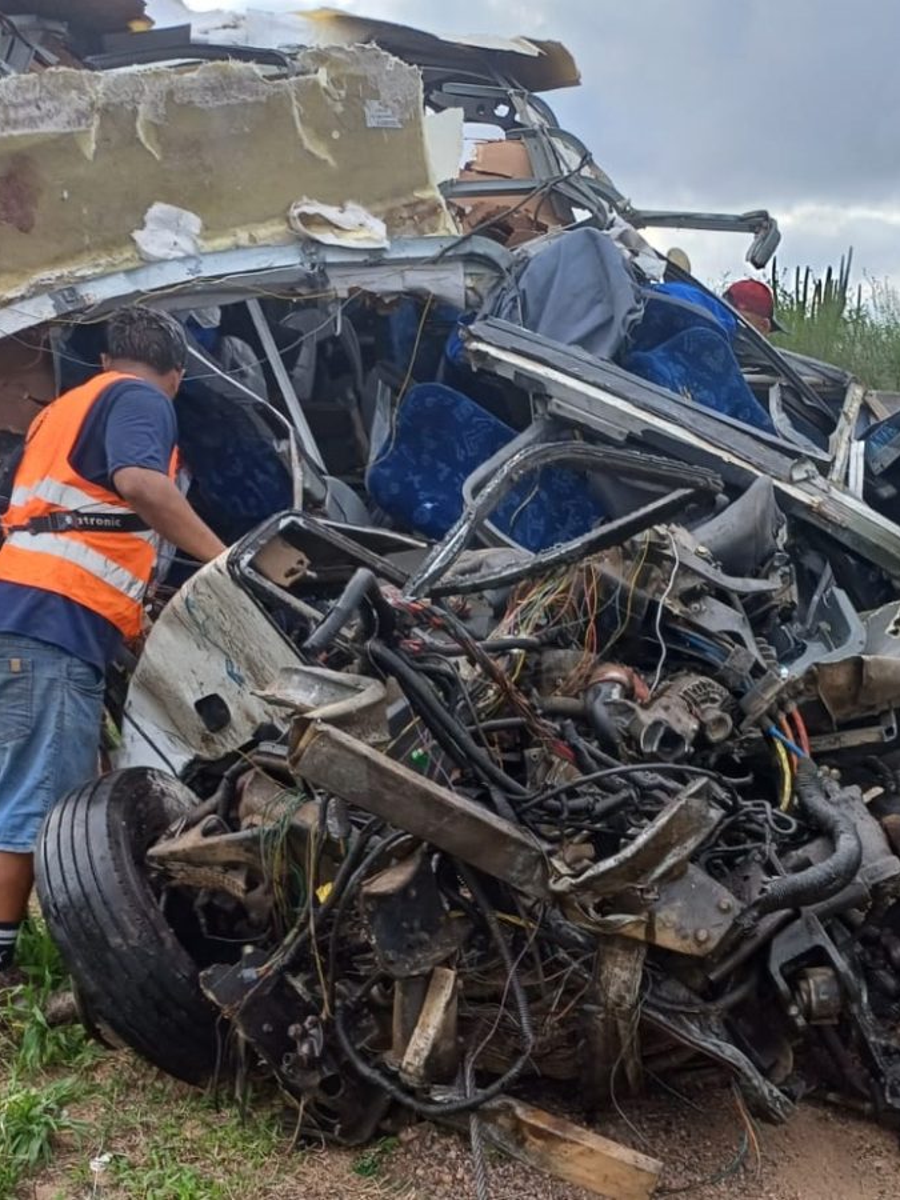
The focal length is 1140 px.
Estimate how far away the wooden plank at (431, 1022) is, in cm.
215.4
